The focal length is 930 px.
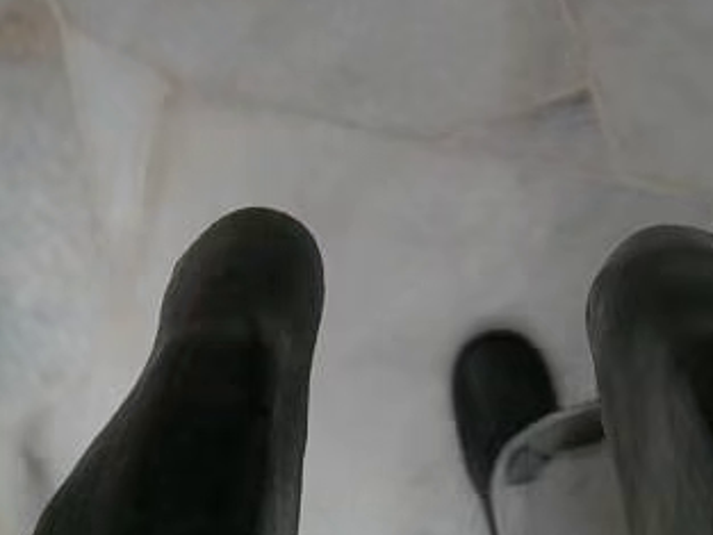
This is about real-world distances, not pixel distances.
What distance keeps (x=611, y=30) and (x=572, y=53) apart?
0.029m

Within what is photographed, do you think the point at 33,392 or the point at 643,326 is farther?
the point at 33,392

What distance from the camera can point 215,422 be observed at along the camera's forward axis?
68mm

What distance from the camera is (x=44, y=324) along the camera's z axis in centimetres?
63.5

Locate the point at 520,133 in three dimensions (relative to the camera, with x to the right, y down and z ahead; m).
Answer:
(0.107, -0.088, 0.599)

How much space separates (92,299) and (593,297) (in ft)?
1.855

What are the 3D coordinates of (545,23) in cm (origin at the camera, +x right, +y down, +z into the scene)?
(12.2, -15.8, 59.0)

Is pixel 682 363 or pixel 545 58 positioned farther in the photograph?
pixel 545 58

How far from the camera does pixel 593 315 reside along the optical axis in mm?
102

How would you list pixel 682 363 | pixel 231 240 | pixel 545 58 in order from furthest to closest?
pixel 545 58, pixel 231 240, pixel 682 363

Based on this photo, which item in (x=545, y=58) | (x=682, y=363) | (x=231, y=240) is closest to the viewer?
(x=682, y=363)

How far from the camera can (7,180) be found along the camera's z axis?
624mm

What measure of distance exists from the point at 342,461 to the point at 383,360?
0.244ft

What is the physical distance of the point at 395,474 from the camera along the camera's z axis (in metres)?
0.630

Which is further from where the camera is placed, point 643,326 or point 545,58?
point 545,58

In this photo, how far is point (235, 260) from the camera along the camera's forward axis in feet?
0.304

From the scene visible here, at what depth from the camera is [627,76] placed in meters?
0.591

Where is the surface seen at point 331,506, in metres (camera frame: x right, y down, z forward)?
(-0.017, 0.162, 0.637)

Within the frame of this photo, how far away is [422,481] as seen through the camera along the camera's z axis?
0.630 m

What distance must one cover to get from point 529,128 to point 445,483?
244 mm

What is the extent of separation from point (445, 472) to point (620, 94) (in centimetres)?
27.6

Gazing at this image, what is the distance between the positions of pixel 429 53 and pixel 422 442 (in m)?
0.259

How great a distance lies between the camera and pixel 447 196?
60.7 cm
